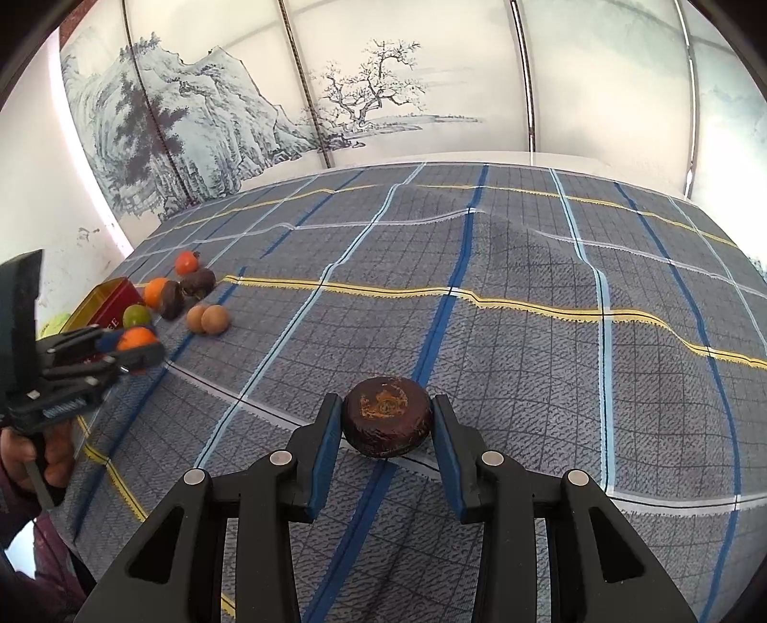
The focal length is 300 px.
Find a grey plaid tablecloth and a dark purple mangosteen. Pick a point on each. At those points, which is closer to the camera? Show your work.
Grey plaid tablecloth: at (528, 336), depth ≈ 15.3 cm
Dark purple mangosteen: at (387, 416), depth ≈ 10.5 cm
Compare the depths: 10.5 < 15.3
Answer: dark purple mangosteen
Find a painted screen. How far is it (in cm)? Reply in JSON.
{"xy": [336, 96], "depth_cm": 52.6}
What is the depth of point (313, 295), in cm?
22.4
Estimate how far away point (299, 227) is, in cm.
33.2
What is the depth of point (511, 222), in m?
0.223
